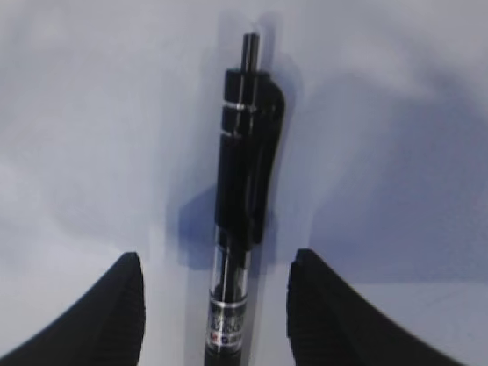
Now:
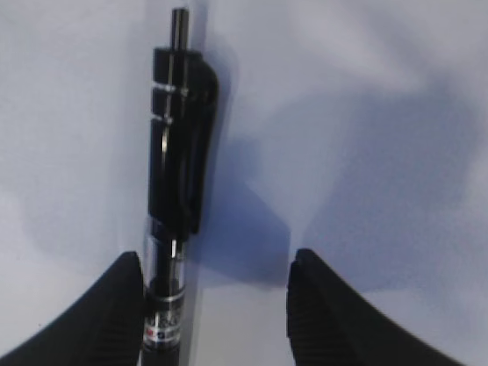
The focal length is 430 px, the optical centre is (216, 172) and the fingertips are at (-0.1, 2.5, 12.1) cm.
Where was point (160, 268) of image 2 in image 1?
[225, 275]
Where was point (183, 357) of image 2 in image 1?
[244, 363]
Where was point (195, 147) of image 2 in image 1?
[261, 161]
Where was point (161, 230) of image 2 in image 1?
[228, 239]
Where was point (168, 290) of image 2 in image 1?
[232, 297]
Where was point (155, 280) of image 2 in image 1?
[220, 287]
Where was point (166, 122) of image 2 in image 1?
[235, 137]
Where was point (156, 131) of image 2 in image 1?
[225, 146]
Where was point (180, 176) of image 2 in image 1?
[246, 189]
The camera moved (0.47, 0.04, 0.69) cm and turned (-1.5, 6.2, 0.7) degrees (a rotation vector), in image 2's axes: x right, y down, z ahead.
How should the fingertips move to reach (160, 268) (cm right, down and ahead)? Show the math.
Match in image 1: (225, 275)
Lens distortion: small
Corrected for the turn = (225, 275) rotated by (1.5, -6.2, -0.7) degrees = (180, 264)
Shift in x = 180 − 160 = 20 px
Pixels from centre = 180 − 216 = -36 px
Depth = (focal length × move right − pixels from centre × move ahead) ÷ shift = (430 × 0.47 − (-36) × 0.69) ÷ 20 = (202.1 − (-24.84)) ÷ 20 = 226.94 ÷ 20 = 11.3 cm
Right of the camera = (x − centre x) × depth ÷ focal length = (160 − 216) × 11.3 ÷ 430 = -1.5 cm
Down from the camera = (y − centre y) × depth ÷ focal length = (268 − 172) × 11.3 ÷ 430 = 2.5 cm
Offset = (right, down, depth) − fingertips = (-1.5, 2.5, 11.3) − (-0.1, 2.5, 12.1) = (-1.4, 0.0, -0.8) cm
Would the fingertips close on that exact spot? yes
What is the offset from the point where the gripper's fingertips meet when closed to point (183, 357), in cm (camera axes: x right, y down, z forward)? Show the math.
Match in image 1: (244, 363)
Lens distortion: small, but the parallax is too slight for a reliable depth
Depth ≈ 14.1 cm
Right of the camera = (x − centre x) × depth ÷ focal length = (183 − 216) × 14.1 ÷ 430 = -1.1 cm
Down from the camera = (y − centre y) × depth ÷ focal length = (357 − 172) × 14.1 ÷ 430 = 6.1 cm
Offset = (right, down, depth) − fingertips = (-1.1, 6.1, 14.1) − (-0.1, 2.5, 12.1) = (-1.0, 3.6, 2.0) cm
Would the fingertips close on that exact spot? no
